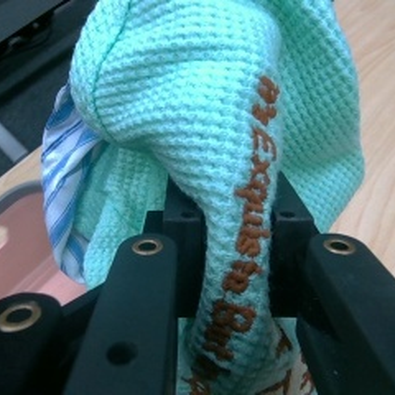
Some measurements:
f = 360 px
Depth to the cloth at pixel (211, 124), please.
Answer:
81 mm.
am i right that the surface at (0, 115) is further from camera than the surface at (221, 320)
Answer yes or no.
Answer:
Yes.
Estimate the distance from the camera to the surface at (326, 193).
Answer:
124 mm.
